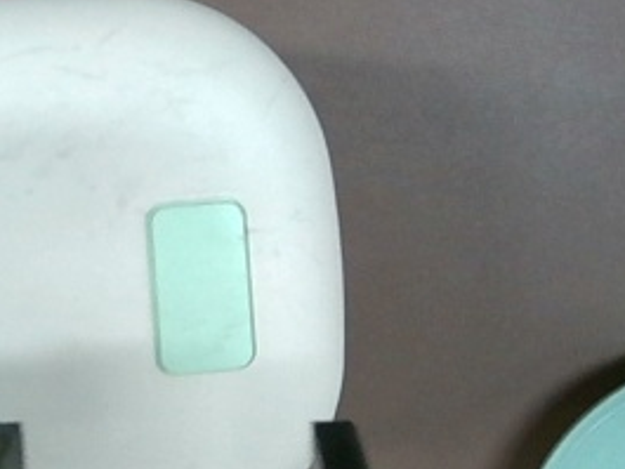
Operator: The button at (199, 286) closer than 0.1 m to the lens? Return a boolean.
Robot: false
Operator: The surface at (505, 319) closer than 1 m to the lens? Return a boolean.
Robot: true
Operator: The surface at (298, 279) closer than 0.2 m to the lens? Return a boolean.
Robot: false
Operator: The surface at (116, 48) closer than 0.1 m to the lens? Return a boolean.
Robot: false
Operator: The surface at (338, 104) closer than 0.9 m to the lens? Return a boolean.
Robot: true
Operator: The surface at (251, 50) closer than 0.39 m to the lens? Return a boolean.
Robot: true
